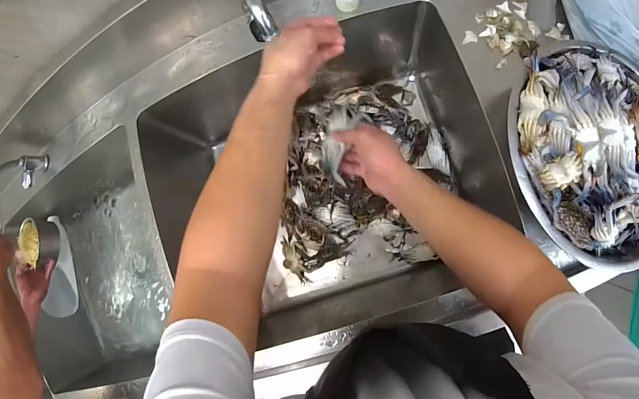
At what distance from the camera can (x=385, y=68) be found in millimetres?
877

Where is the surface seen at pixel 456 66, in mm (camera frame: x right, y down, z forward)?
(232, -244, 561)

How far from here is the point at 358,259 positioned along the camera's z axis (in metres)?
0.890

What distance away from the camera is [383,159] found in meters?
0.462

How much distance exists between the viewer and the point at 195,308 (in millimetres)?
289

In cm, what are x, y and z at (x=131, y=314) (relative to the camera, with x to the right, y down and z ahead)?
(-52.9, 29.1, 83.6)

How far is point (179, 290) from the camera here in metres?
0.306

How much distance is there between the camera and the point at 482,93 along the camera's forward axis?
1.736 feet

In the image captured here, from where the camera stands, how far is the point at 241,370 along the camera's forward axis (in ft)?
0.801

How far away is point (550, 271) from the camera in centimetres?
29.8

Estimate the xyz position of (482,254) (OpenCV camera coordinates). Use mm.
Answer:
(172, 56, 340)

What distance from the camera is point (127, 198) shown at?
84.1 cm
